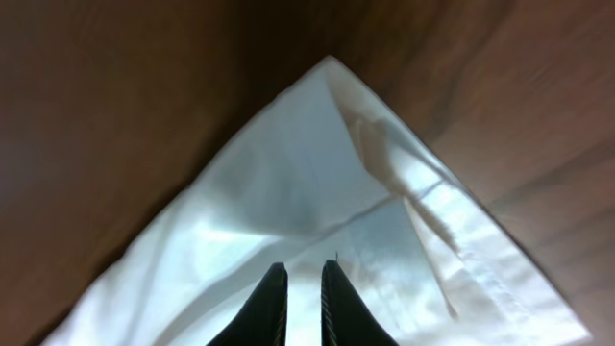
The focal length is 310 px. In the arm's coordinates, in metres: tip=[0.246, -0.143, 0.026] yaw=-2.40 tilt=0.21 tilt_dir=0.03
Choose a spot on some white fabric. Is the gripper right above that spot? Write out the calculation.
White fabric: pixel (325, 186)
Spot straight below the gripper: (320, 226)
Gap right in the picture: about 0.002 m
Gap up in the picture: about 0.018 m
Picture right, in the arm's axes = (cos(yaw), sin(yaw)) = (cos(-2.40), sin(-2.40)) = (-0.737, -0.675)
Picture up, in the arm's axes = (-sin(yaw), cos(yaw)) = (0.675, -0.737)
Move = gap right * picture right + gap up * picture up = 0.002 * (-0.737, -0.675) + 0.018 * (0.675, -0.737) = (0.011, -0.015) m
Goal = tip + move = (0.246, -0.143) + (0.011, -0.015) = (0.257, -0.158) m
Distance to move = sqrt(0.011^2 + (-0.015)^2) = 0.019 m
Lined up (within 0.02 m)? 0.019 < 0.02, so yes
